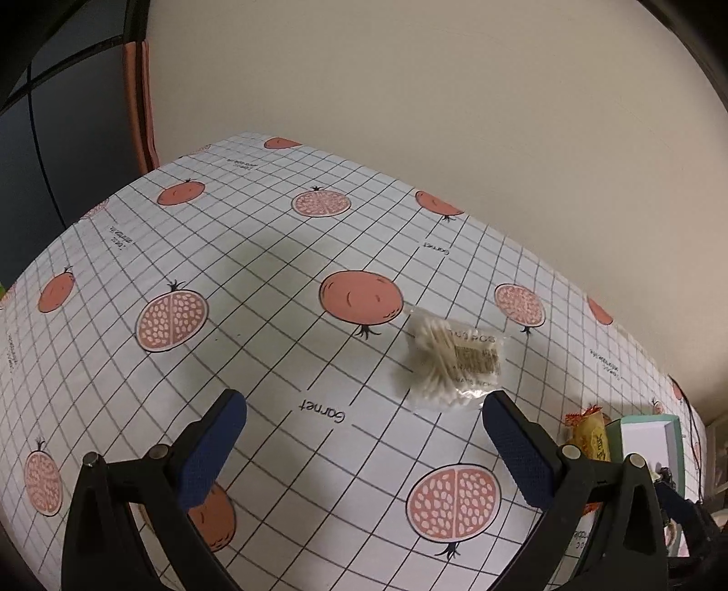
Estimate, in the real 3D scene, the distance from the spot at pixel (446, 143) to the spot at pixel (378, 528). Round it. 0.45 metres
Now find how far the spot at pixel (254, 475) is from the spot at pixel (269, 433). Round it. 0.03 metres
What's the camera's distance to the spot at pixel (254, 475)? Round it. 0.14 metres
